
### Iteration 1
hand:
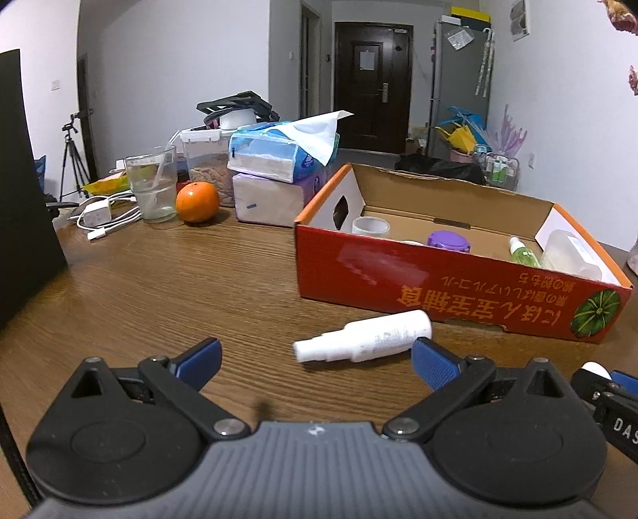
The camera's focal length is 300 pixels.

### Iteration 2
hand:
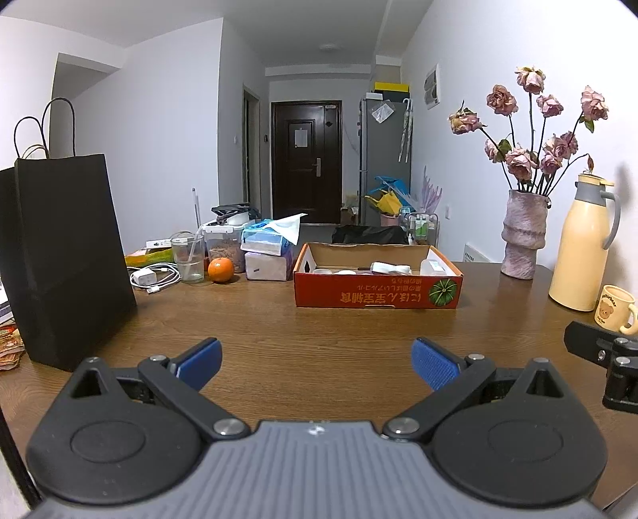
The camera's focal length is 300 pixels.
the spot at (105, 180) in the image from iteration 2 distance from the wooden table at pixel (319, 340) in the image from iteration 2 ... 502 mm
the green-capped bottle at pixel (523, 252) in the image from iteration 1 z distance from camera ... 285 mm
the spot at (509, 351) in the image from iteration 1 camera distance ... 207 mm
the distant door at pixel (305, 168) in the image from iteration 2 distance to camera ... 4813 mm
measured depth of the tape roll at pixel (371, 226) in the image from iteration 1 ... 356 mm
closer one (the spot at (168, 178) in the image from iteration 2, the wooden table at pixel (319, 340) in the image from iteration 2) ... The wooden table at pixel (319, 340) in the image from iteration 2
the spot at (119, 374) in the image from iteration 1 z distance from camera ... 82 mm
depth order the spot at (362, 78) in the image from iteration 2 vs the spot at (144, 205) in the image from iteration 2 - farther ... The spot at (362, 78) in the image from iteration 2
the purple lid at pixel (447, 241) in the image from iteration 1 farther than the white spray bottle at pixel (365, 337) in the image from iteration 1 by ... 132 mm
